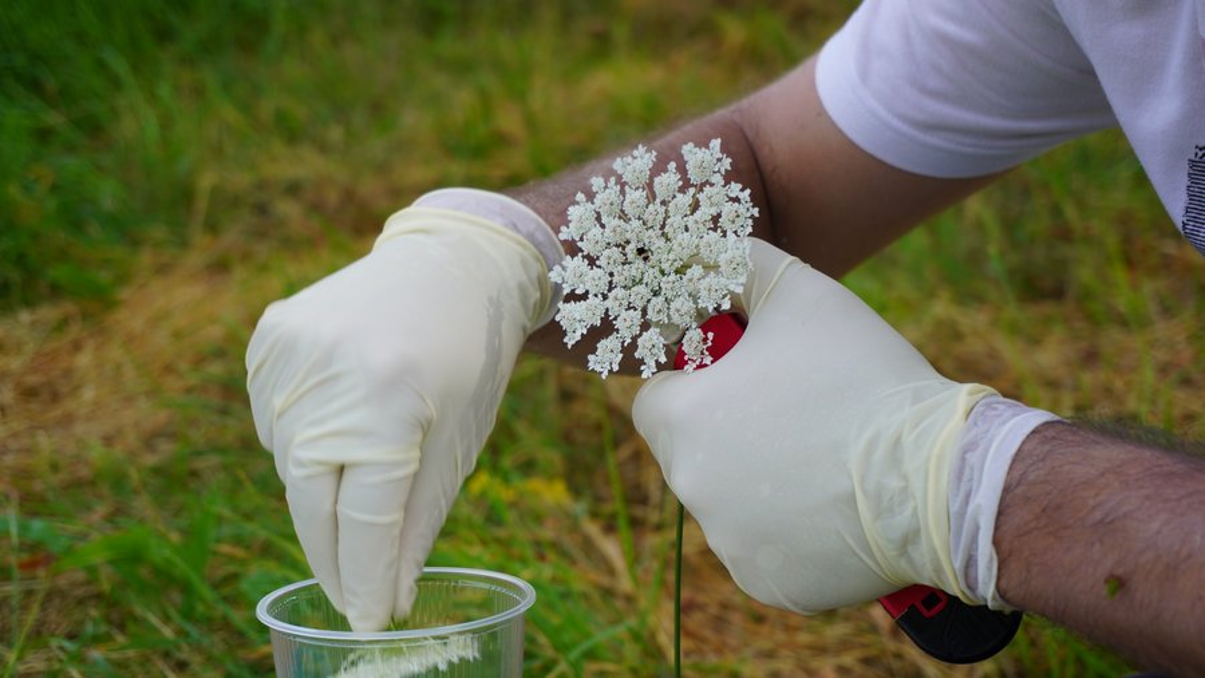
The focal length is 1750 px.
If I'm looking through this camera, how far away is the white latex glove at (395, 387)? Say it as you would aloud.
sixty-four centimetres
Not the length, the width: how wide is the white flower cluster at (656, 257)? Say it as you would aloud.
six centimetres
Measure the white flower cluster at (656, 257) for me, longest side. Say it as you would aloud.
nine centimetres
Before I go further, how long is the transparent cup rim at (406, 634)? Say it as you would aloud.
ten centimetres
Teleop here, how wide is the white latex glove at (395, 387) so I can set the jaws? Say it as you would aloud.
ten centimetres
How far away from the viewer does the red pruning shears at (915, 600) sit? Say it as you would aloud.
sixty-five centimetres
